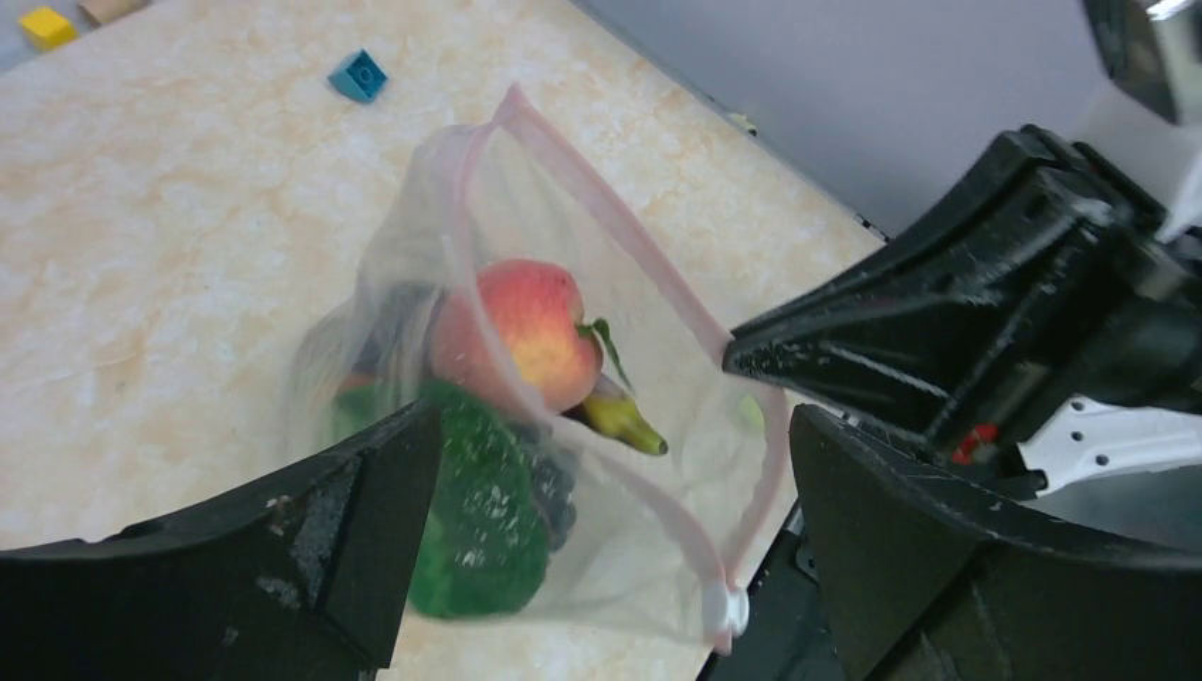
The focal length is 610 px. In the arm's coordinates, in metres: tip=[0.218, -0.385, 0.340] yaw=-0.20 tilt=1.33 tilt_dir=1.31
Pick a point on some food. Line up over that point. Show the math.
Food: at (528, 287)
Spot straight below the gripper: (503, 562)
Error right in the picture: about -0.017 m, after correcting for the viewing angle (in raw pixels, the point is right of the landing spot)
Error up in the picture: about 0.078 m
Picture right, in the arm's axes = (cos(yaw), sin(yaw)) = (cos(-0.20), sin(-0.20)) = (0.980, -0.199)
Picture up, in the arm's axes = (-sin(yaw), cos(yaw)) = (0.199, 0.980)
Move = error right * picture right + error up * picture up = -0.017 * (0.980, -0.199) + 0.078 * (0.199, 0.980) = (-0.001, 0.080) m
Target = tip + move = (0.218, -0.385) + (-0.001, 0.080) = (0.217, -0.305) m
Distance to move = sqrt((-0.001)^2 + 0.080^2) = 0.080 m
Lined up before moving (within 0.02 m)? 0.080 >= 0.02, so no
